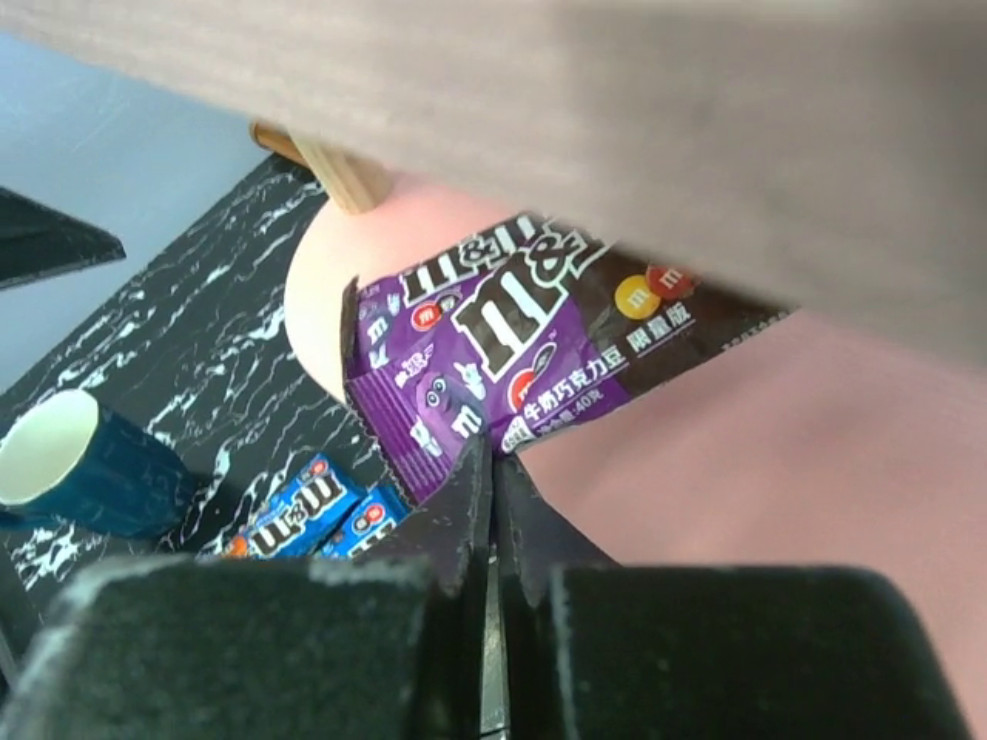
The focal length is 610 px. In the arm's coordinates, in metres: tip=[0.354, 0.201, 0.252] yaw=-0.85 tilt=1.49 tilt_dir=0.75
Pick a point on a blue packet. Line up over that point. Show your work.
Blue packet: at (310, 507)
Going straight down, the gripper lands at: (492, 455)
Gap right in the picture ~ -0.198 m
Gap up in the picture ~ 0.096 m, ignoring height (the point only appears below the landing spot because of the viewpoint)
Picture right, in the arm's axes = (cos(yaw), sin(yaw)) = (cos(-0.85), sin(-0.85)) = (0.660, -0.751)
Picture up, in the arm's axes = (-sin(yaw), cos(yaw)) = (0.751, 0.660)
Move = gap right * picture right + gap up * picture up = -0.198 * (0.660, -0.751) + 0.096 * (0.751, 0.660) = (-0.059, 0.212) m
New position = tip + move = (0.354, 0.201) + (-0.059, 0.212) = (0.295, 0.413) m
Length of the move = sqrt((-0.059)**2 + 0.212**2) = 0.220 m
Lined up before moving (within 0.02 m)? 0.220 >= 0.02, so no
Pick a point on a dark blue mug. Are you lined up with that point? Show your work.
Dark blue mug: at (77, 463)
Going straight down, the gripper lands at: (492, 455)
Gap right in the picture ~ -0.315 m
Gap up in the picture ~ 0.105 m
Picture right, in the arm's axes = (cos(yaw), sin(yaw)) = (cos(-0.85), sin(-0.85)) = (0.660, -0.751)
Picture up, in the arm's axes = (-sin(yaw), cos(yaw)) = (0.751, 0.660)
Move = gap right * picture right + gap up * picture up = -0.315 * (0.660, -0.751) + 0.105 * (0.751, 0.660) = (-0.129, 0.306) m
New position = tip + move = (0.354, 0.201) + (-0.129, 0.306) = (0.225, 0.507) m
Length of the move = sqrt((-0.129)**2 + 0.306**2) = 0.332 m
Lined up (within 0.02 m)? 0.332 >= 0.02, so no
